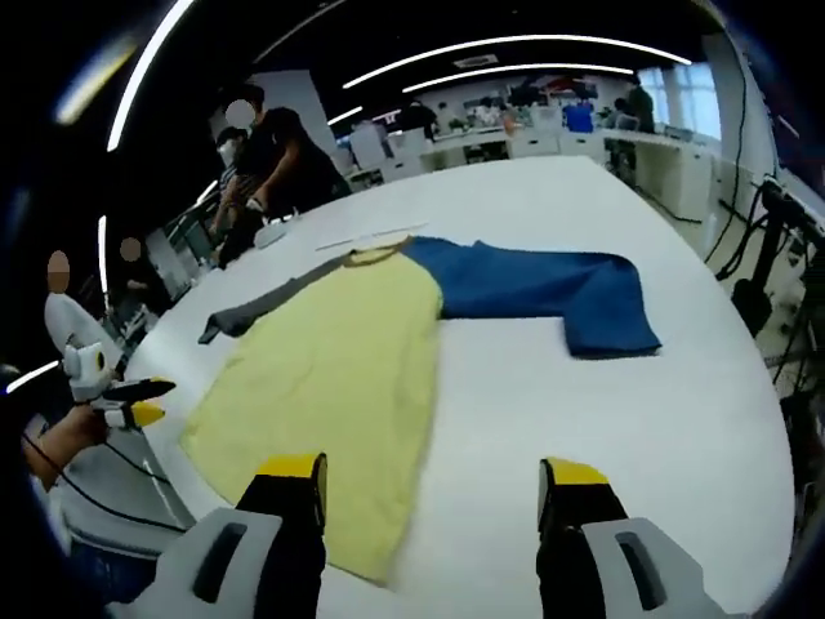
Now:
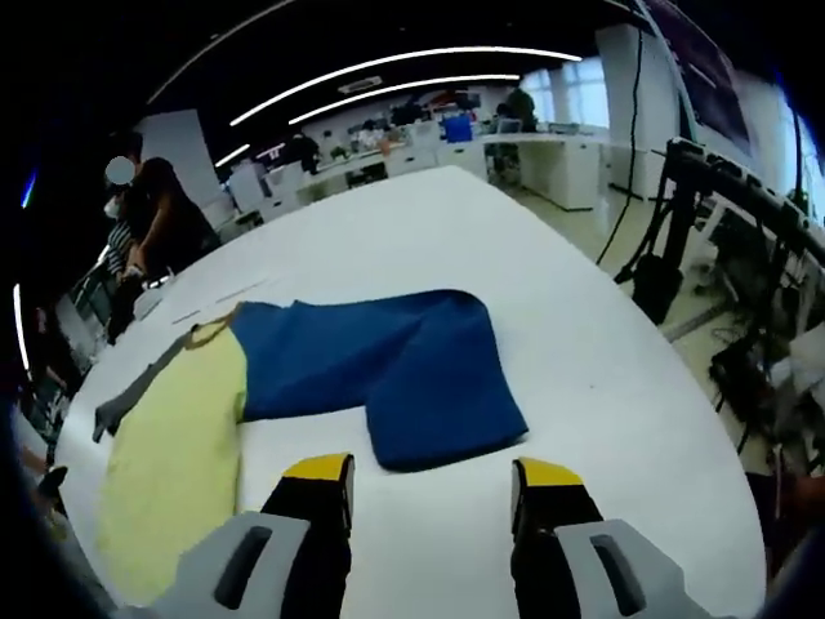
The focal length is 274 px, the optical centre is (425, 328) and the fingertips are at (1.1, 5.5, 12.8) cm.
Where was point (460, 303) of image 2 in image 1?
[619, 265]
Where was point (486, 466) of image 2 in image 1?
[637, 364]
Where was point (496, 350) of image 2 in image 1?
[642, 296]
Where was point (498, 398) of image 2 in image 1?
[643, 325]
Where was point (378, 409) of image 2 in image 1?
[569, 317]
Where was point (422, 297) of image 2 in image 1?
[588, 255]
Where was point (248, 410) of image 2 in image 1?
[446, 311]
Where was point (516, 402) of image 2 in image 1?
[654, 329]
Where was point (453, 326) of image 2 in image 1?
[615, 278]
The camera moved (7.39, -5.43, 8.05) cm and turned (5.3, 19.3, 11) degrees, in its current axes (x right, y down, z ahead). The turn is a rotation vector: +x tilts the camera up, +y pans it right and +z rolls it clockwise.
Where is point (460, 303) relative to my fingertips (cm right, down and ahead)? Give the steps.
Match in image 1: (619, 265)
Lens distortion: too large to triangulate
Depth ≈ 21.0 cm
Right of the camera = (x − centre x) × depth / focal length = (460 − 425) × 21.0 / 274 = 2.7 cm
Down from the camera = (y − centre y) × depth / focal length = (303 − 328) × 21.0 / 274 = -1.9 cm
Offset = (right, down, depth) − fingertips = (2.7, -1.9, 21.0) − (1.1, 5.5, 12.8) = (1.6, -7.4, 8.2) cm
Would closing now pinch that exact spot? no
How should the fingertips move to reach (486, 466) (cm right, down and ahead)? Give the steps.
Match in image 1: (637, 364)
Lens distortion: too large to triangulate
Depth ≈ 13.3 cm
Right of the camera ≈ 3.3 cm
Down from the camera ≈ 7.5 cm
Offset = (right, down, depth) − fingertips = (3.3, 7.5, 13.3) − (1.1, 5.5, 12.8) = (2.2, 2.0, 0.5) cm
Would closing now pinch that exact spot? no
